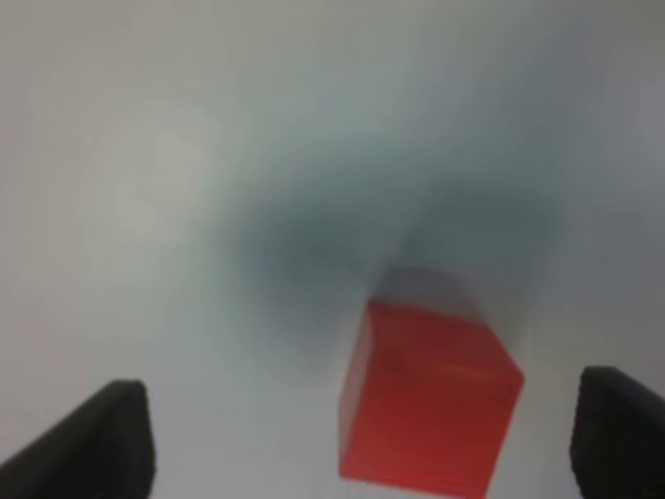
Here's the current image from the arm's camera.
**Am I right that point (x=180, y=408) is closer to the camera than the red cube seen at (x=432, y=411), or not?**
no

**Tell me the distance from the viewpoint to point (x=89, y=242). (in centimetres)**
About 19.2 cm from the camera.

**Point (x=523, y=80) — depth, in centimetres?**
Around 18.5 cm.

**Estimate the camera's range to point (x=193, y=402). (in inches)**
That's 8.0 in.

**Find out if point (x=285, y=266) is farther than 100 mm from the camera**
yes

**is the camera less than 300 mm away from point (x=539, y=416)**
yes

